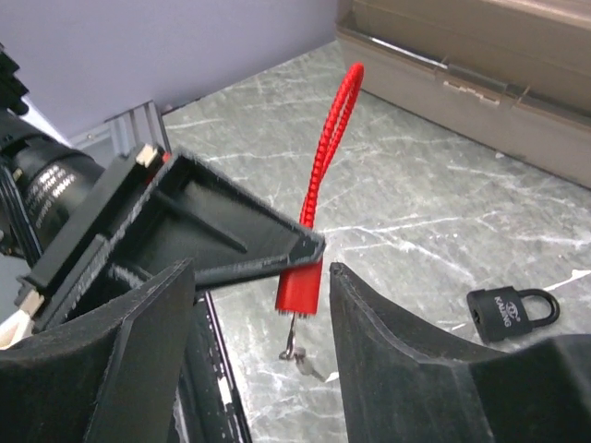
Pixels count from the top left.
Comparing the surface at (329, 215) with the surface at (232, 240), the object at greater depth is the surface at (329, 215).
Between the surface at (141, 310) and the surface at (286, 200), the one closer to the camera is the surface at (141, 310).
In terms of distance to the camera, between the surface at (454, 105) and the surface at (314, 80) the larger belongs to the surface at (314, 80).
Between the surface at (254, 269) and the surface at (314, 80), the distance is 55 cm.
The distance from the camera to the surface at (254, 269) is 18 cm.
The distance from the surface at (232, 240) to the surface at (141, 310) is 9 cm.
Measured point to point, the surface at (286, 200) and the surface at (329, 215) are 7 cm apart.
